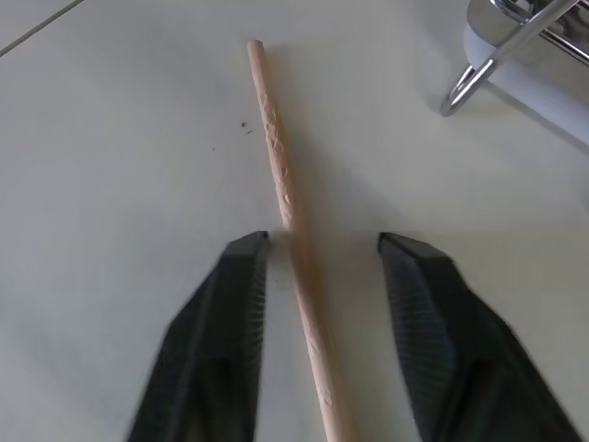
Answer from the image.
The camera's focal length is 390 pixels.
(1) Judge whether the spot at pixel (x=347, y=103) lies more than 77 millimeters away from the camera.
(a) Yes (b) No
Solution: (a)
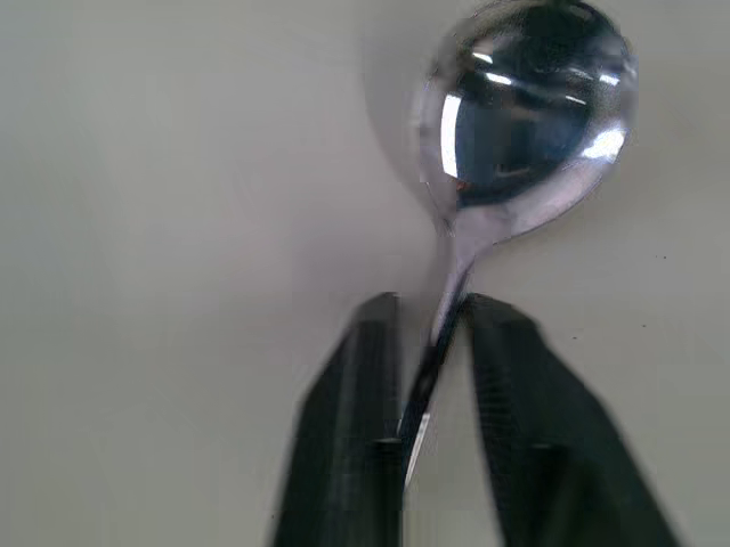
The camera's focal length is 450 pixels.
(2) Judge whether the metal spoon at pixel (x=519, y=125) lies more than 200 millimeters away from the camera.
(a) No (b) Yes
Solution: (a)
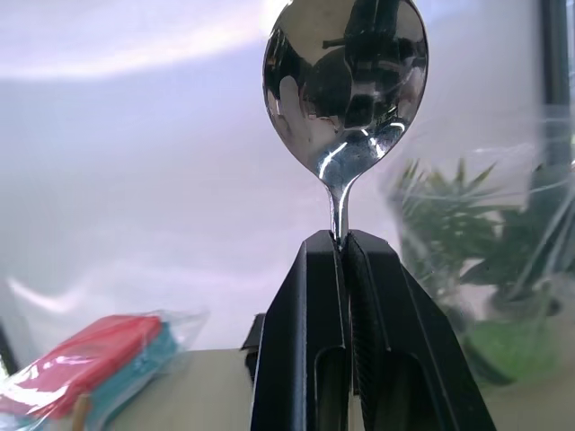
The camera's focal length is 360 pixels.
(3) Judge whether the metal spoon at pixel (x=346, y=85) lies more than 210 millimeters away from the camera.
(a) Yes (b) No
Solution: (b)
